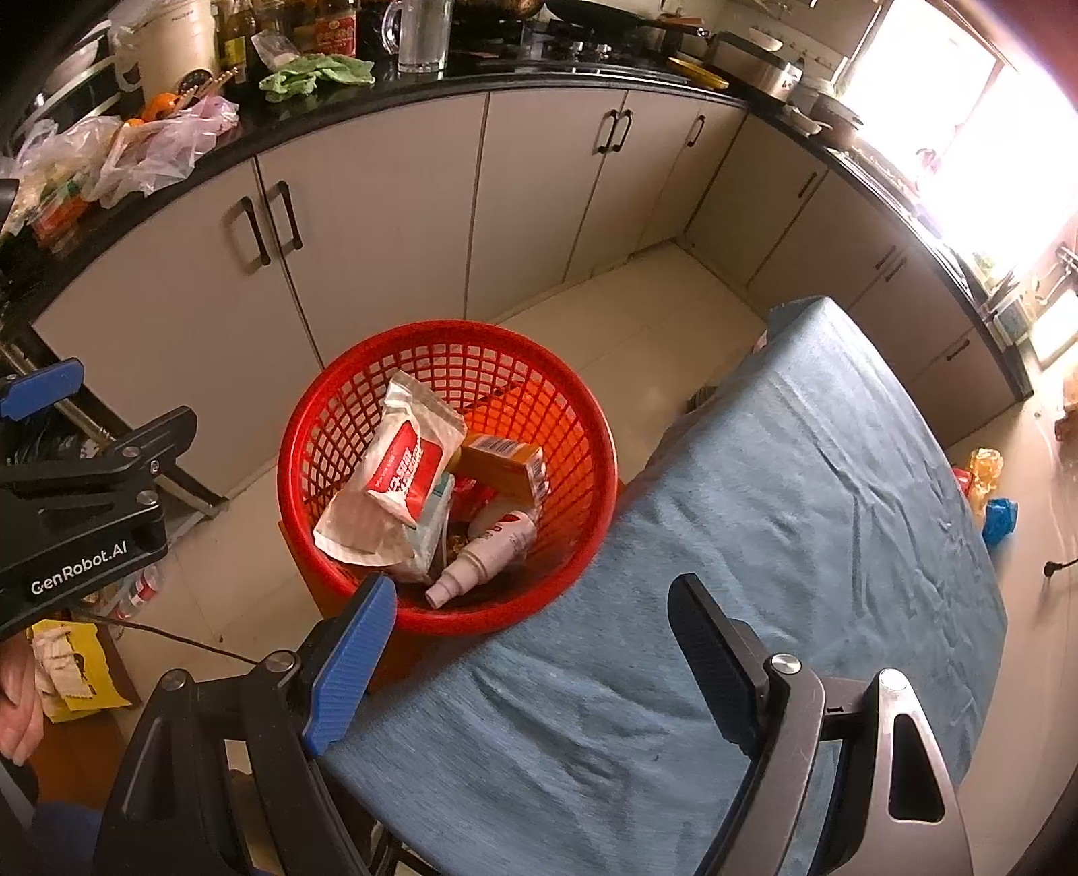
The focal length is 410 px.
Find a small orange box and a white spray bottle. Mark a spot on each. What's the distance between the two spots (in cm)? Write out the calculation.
Small orange box: pixel (505, 461), depth: about 31.1 cm
White spray bottle: pixel (484, 550), depth: about 28.5 cm
Gap across the image: about 6.4 cm
Depth gap = 31.1 - 28.5 = 2.6 cm
Total distance = sqrt(gap across the image^2 + depth gap^2) = sqrt(6.4^2 + 2.6^2) = 6.9 cm
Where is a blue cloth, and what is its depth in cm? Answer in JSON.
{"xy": [775, 538], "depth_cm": 26.4}
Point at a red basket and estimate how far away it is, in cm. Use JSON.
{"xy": [447, 472], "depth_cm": 28.5}
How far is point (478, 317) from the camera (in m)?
1.09
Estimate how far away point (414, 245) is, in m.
0.70
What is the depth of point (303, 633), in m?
0.80
